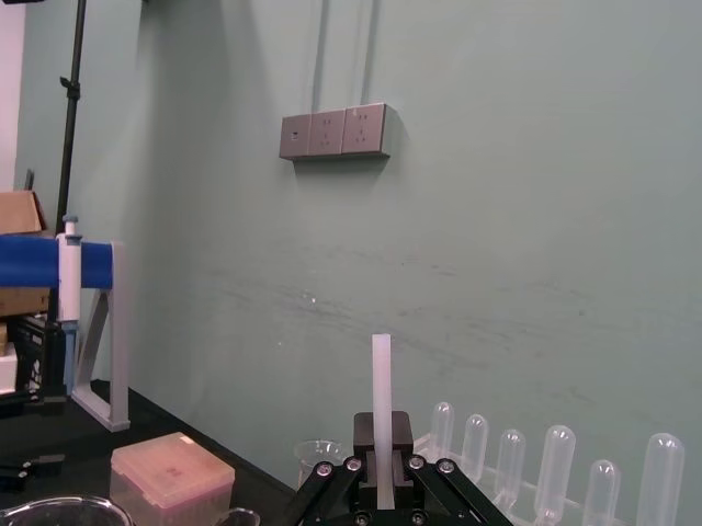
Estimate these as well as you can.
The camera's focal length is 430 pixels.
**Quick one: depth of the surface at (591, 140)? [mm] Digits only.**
589

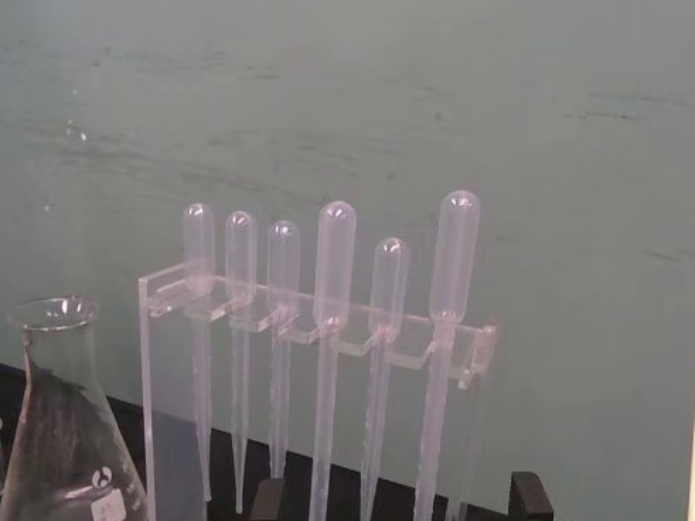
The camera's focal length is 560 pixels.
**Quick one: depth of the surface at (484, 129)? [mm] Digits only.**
581

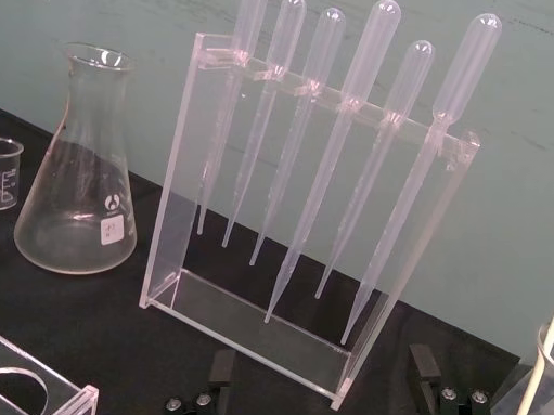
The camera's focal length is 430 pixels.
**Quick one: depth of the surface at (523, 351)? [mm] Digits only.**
633

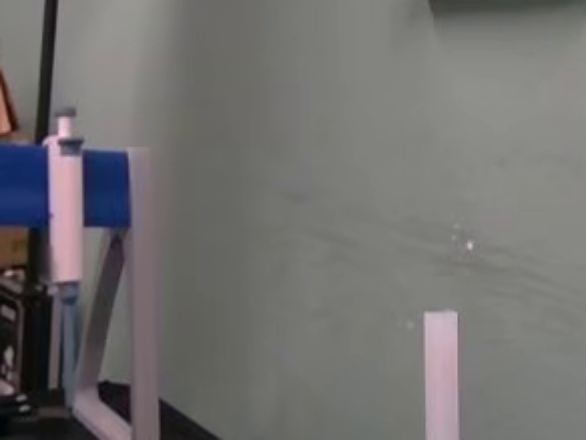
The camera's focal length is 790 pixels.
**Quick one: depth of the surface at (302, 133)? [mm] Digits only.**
1133

